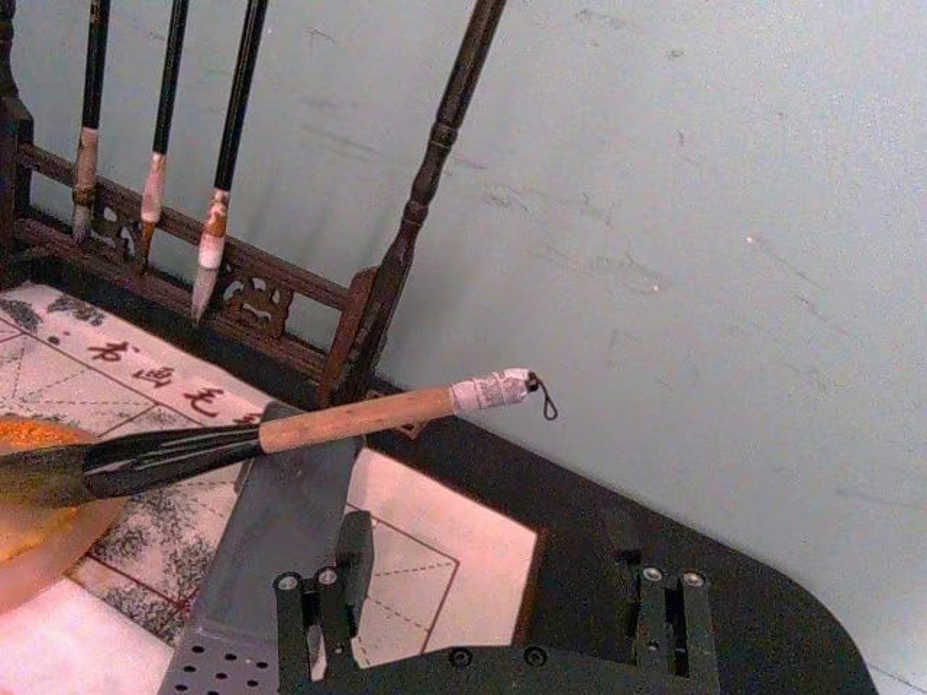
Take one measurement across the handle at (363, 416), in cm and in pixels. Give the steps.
True size ≈ 11.3 cm
Opposite edges: (260, 438), (530, 382)
Size in pixels = √((530 - 260)² + (438 - 382)²) = 276 px
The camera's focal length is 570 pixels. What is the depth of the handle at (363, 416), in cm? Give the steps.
Depth = focal length · true size / size in pixels = 570 · 11.3 / 276 = 23.3 cm
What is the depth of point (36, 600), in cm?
22.2
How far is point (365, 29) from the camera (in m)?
0.38
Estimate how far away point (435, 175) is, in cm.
28.3
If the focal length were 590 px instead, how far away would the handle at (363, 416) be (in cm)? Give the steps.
Depth = focal length · true size / size in pixels = 590 · 11.3 / 276 = 24.2 cm
